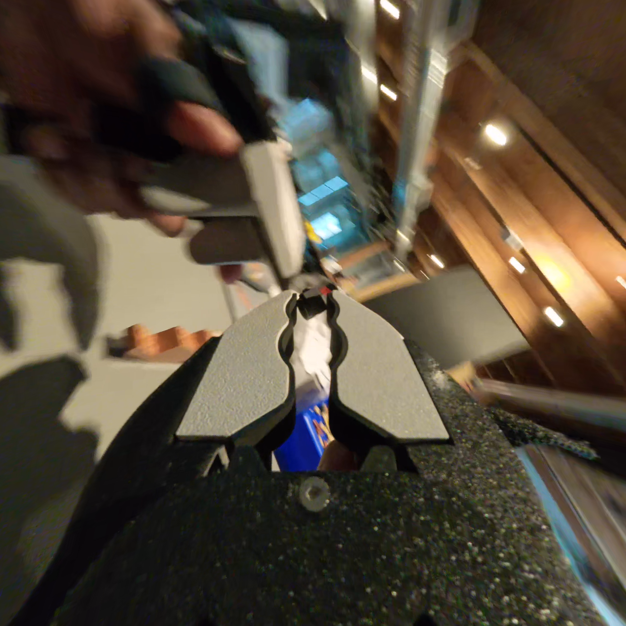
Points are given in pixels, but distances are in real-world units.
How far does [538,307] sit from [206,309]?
16.842ft

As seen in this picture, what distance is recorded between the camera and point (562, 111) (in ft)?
7.19

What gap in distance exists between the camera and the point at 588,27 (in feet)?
6.53

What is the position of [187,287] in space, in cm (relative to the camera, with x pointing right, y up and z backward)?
(-14.0, 2.9, -29.4)

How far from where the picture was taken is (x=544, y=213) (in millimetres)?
3143

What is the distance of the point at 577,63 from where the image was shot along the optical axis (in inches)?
84.91

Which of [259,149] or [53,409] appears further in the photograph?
[53,409]

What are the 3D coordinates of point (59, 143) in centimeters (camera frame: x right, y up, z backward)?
(-11.3, 7.5, -11.7)

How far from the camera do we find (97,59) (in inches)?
4.07

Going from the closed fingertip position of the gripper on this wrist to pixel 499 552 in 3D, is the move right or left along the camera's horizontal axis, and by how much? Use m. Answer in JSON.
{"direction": "right", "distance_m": 0.031}

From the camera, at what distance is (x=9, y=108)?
112mm

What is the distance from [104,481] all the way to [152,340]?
0.510 feet

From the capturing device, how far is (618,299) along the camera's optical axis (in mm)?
2774

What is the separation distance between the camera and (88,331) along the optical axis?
16.7 centimetres

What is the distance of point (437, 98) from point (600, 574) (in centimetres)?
804.0

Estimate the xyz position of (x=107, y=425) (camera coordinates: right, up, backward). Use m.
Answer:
(-0.119, -0.065, -0.152)

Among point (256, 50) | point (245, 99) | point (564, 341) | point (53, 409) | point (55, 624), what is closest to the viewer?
point (55, 624)

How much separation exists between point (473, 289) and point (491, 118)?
3.74 m

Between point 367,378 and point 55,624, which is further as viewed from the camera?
point 367,378

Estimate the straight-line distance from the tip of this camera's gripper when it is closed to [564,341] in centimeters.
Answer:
513.9

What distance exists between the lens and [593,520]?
180.98 inches

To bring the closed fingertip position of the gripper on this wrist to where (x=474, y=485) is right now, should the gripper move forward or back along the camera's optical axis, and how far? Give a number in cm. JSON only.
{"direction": "back", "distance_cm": 8.9}

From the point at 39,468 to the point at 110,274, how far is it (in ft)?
0.45

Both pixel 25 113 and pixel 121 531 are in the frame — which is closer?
pixel 121 531

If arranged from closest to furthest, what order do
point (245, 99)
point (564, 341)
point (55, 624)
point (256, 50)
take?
point (55, 624)
point (245, 99)
point (256, 50)
point (564, 341)

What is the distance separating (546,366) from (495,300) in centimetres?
444.7

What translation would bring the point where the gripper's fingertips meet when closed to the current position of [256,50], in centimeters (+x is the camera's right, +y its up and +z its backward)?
(-3.3, 14.2, -0.8)
